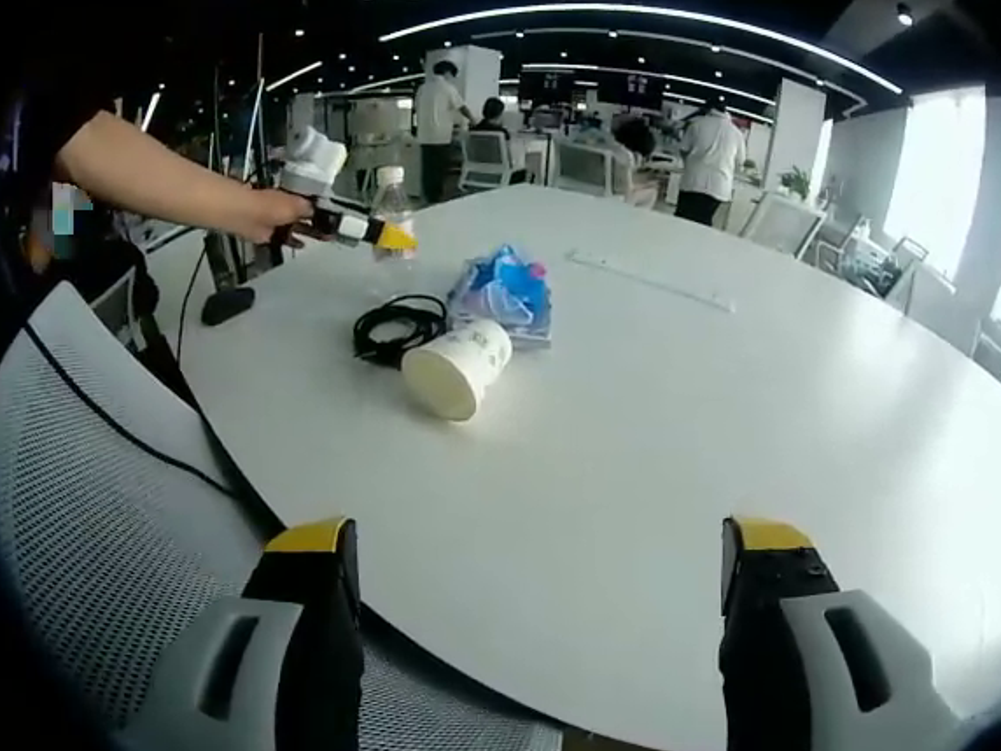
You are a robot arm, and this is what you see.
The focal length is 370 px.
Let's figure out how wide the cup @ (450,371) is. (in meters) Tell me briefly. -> The cup @ (450,371) is roughly 0.063 m across.
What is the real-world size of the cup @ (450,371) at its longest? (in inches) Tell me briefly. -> In the real world, the longest dimension of the cup @ (450,371) is about 3.8 in.
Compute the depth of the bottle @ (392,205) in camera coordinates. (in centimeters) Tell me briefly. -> The depth of the bottle @ (392,205) is 38.4 cm.
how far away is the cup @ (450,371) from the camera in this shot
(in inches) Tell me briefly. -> The depth of the cup @ (450,371) is 11.1 in.
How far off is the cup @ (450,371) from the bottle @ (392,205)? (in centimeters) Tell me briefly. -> The estimated distance from the cup @ (450,371) to the bottle @ (392,205) is 24.1 cm.
